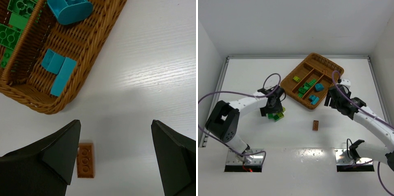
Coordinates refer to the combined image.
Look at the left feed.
**how far is the brown-orange brick seen at (85, 160) in front of gripper along the direction its pointing
Options: 3.0 cm | 1.8 cm**
3.0 cm

**sideways move needed to align with the brown-orange brick seen at (85, 160)?
Options: right by 5.8 cm | left by 5.8 cm**
left by 5.8 cm

